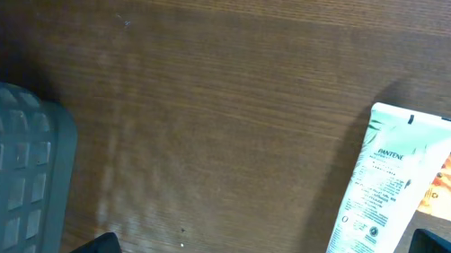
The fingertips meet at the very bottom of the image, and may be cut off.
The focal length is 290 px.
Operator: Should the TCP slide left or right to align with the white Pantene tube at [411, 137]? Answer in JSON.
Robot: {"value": "right"}
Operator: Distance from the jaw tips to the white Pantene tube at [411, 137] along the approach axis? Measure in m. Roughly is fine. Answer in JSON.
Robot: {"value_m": 0.14}
